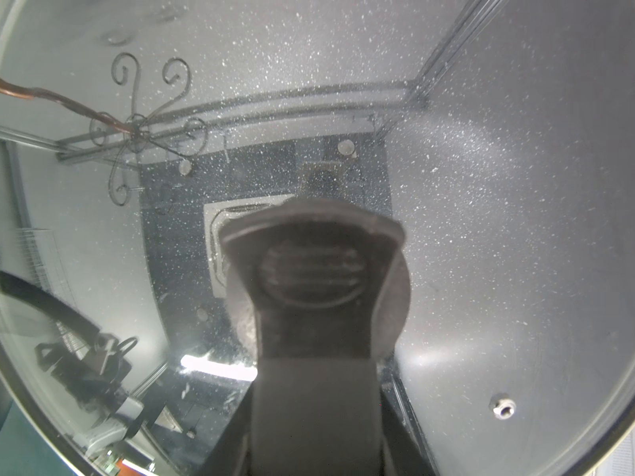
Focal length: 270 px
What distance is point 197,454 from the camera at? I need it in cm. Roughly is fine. 18
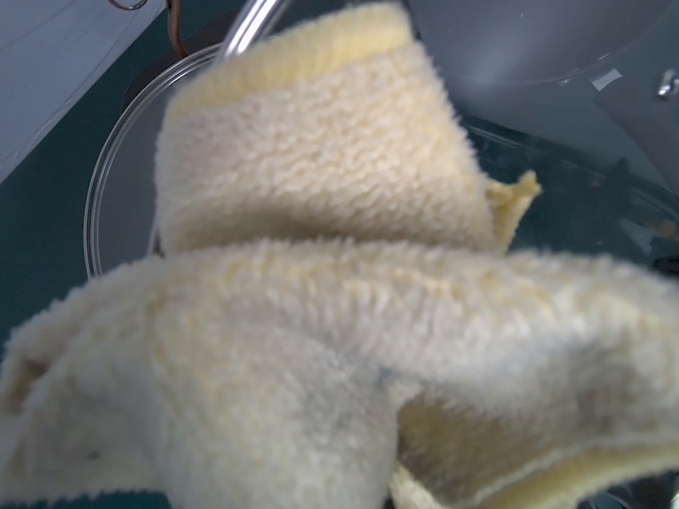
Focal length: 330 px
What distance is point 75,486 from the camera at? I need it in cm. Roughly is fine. 6
